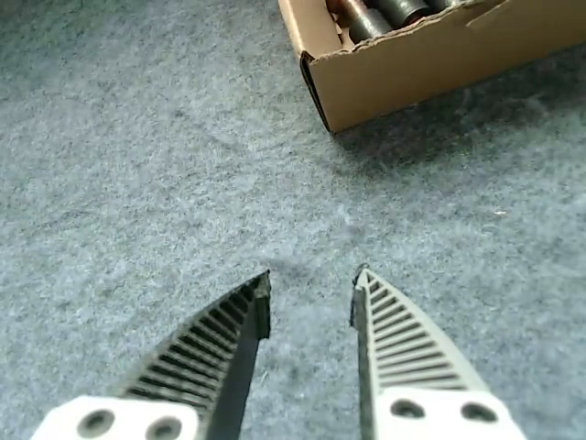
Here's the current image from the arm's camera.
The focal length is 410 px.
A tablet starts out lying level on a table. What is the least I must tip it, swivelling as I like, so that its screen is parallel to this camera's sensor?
roughly 27°

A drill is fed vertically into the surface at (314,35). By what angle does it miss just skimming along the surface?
roughly 21°

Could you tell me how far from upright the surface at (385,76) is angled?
roughly 3°

